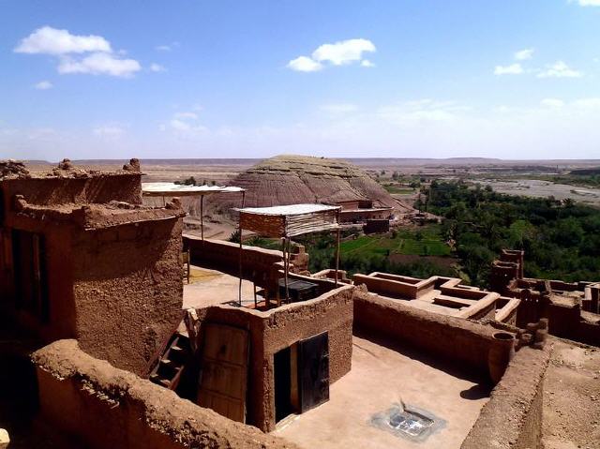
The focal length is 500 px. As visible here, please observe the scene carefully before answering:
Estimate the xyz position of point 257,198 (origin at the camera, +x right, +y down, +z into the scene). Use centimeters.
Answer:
(-555, -341, 6506)

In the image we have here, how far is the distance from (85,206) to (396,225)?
58965 millimetres

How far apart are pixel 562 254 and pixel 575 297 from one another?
26.9 metres

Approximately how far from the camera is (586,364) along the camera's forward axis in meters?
15.1

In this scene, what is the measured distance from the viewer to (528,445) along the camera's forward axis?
8.49 meters

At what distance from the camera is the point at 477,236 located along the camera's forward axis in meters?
51.7

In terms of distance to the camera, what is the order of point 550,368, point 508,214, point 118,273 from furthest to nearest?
point 508,214 > point 550,368 > point 118,273

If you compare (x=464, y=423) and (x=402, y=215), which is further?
(x=402, y=215)

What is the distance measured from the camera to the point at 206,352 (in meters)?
8.72

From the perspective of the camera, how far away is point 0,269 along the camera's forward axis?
31.3 feet

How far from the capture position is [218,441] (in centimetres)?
564

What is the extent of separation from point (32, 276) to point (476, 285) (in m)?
30.8

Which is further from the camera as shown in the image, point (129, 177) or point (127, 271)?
point (129, 177)

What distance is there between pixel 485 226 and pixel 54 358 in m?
54.2

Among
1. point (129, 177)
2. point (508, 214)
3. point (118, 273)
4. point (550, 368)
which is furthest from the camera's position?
point (508, 214)

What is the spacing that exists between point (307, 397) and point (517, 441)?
358 centimetres

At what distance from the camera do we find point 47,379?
7.34m

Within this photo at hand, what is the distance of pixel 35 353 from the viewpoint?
7.54 meters

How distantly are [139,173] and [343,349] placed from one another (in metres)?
5.76

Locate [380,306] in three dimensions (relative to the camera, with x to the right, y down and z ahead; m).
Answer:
(2.03, 2.09, 12.70)

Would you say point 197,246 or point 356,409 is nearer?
point 356,409

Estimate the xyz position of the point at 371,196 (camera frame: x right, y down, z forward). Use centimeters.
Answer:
(1127, -442, 7862)

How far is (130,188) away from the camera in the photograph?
35.5 feet
